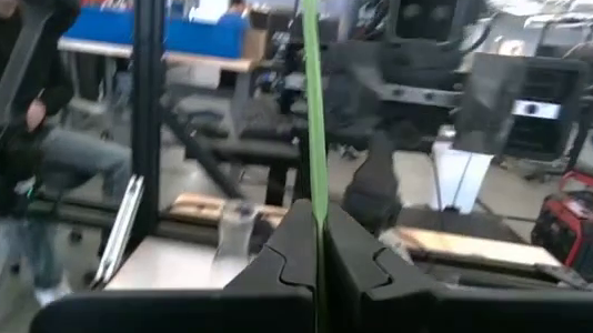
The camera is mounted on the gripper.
Roughly how far is the spot at (569, 226) from the spot at (94, 285) in the actual scene in inches?
Answer:
104.8 inches
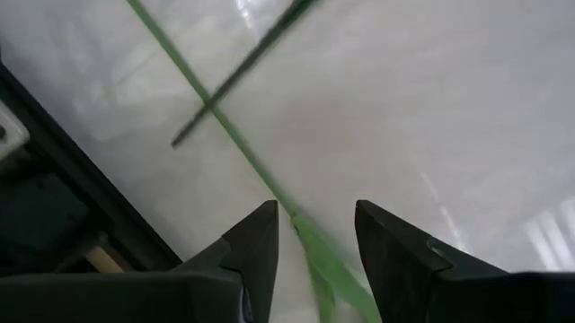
Roughly how far is the green stem at (241, 145) from the spot at (397, 82) in the actual scene in inches?
Answer:
4.1 inches
